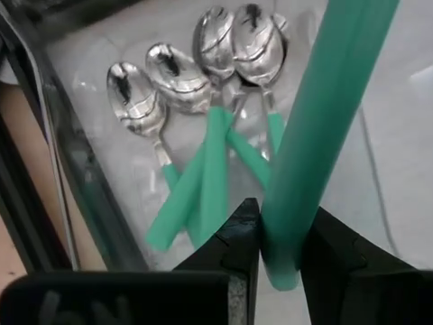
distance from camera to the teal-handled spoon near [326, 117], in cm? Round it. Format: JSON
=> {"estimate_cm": 6}
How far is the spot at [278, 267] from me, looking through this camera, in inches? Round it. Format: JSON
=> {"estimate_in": 3}
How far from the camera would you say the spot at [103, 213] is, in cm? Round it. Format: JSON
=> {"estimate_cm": 24}
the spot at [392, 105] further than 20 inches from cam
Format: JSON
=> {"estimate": false}
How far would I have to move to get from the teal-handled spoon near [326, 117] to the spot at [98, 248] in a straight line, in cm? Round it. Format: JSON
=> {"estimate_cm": 21}
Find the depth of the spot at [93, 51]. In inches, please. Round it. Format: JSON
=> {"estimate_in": 10}
